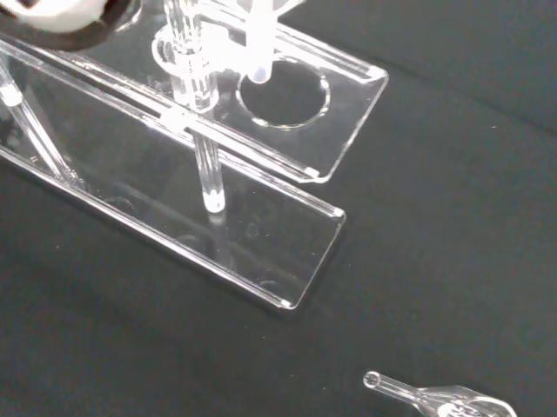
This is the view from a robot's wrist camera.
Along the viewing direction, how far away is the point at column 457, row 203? 0.451 meters.
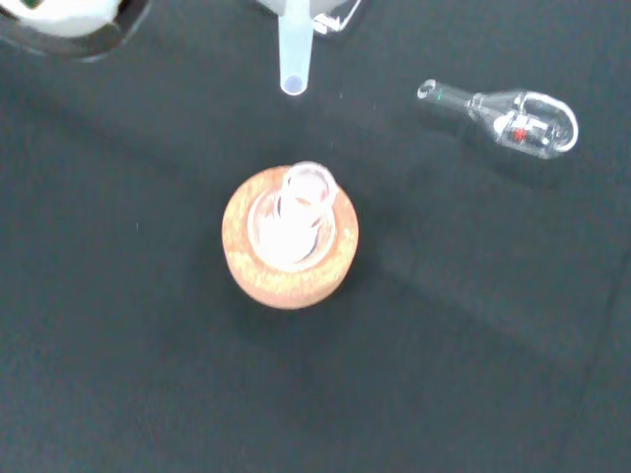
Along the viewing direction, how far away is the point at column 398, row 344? 0.359 meters.
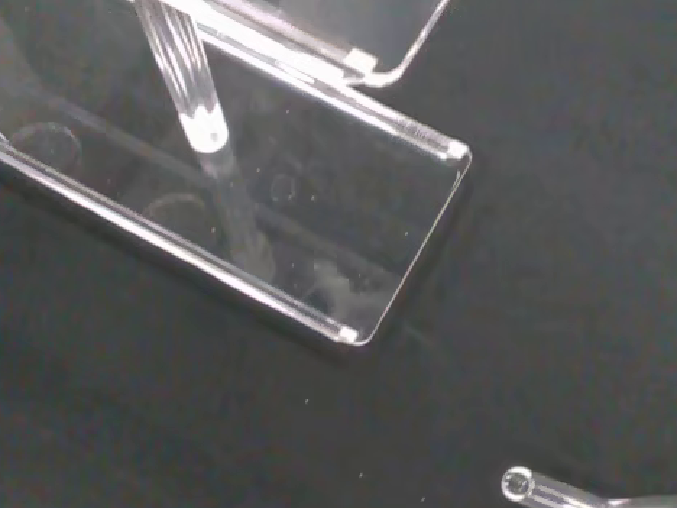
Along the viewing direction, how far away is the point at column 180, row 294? 0.346 meters.
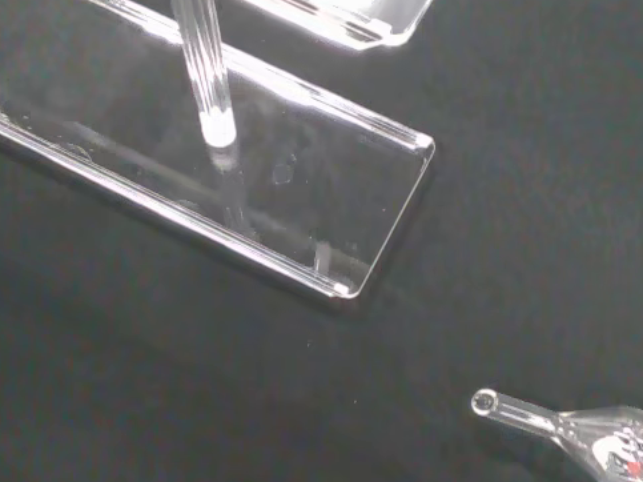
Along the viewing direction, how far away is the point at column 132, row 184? 0.399 meters.
